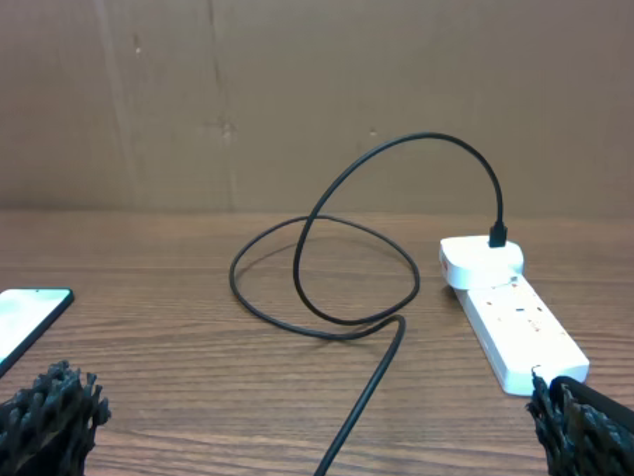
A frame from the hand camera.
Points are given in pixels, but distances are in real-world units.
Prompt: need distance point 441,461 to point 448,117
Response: 41.4 cm

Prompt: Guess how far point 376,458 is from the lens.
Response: 28.8 cm

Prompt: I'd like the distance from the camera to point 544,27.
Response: 50.9 cm

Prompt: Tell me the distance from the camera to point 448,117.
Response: 56.6 cm

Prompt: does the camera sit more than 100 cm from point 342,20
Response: No

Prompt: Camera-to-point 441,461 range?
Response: 28.5 cm

